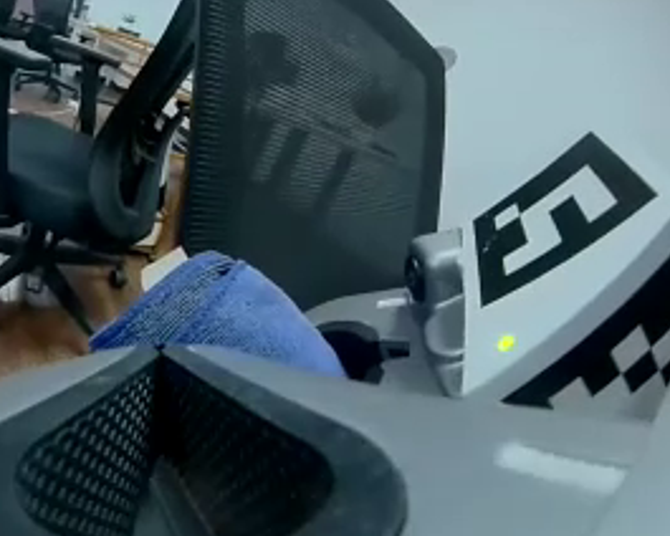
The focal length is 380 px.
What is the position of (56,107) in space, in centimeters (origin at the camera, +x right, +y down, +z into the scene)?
(-220.0, -127.7, 235.0)

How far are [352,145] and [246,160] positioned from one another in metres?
0.160

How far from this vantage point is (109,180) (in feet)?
2.044

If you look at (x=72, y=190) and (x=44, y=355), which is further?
(x=44, y=355)

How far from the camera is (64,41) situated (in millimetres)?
788

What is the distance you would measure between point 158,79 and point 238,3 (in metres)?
0.442

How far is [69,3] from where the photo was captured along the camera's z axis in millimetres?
2257

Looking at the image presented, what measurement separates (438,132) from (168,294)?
21.18 inches

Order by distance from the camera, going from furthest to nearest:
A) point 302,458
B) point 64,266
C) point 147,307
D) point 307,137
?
point 64,266
point 307,137
point 147,307
point 302,458

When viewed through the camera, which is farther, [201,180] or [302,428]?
[201,180]

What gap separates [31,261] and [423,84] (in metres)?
0.959

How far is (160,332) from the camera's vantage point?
0.441ft

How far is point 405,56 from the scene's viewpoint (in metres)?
0.473

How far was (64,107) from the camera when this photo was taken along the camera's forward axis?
244.2cm

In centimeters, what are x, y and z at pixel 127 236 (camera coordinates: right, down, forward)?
(-43.1, -5.3, 73.9)

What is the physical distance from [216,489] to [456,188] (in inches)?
87.03

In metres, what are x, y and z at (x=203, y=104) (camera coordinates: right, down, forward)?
(-0.075, -0.099, 0.211)

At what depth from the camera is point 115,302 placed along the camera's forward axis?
43.73 inches

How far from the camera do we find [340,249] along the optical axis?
15.95 inches

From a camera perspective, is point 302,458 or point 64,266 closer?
point 302,458

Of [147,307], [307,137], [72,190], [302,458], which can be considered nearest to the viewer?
[302,458]

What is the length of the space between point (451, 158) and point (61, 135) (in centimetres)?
191.9

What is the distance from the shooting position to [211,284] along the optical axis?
15.0 centimetres
